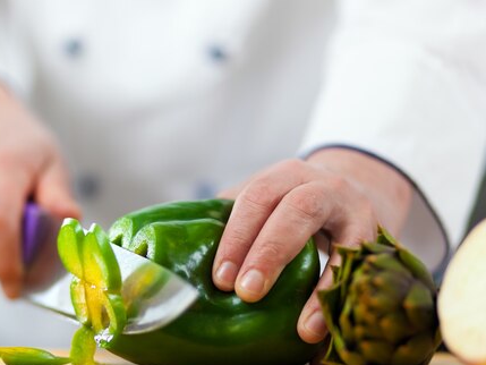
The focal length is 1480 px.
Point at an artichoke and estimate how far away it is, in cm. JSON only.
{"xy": [381, 312], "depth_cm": 69.3}
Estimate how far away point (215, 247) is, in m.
0.764
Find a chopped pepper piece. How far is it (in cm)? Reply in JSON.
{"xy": [92, 288], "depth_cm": 76.8}
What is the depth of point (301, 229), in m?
0.752
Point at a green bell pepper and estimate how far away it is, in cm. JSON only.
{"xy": [214, 308], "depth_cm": 75.1}
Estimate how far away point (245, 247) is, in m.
0.754
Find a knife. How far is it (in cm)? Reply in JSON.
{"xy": [130, 265], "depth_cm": 75.5}
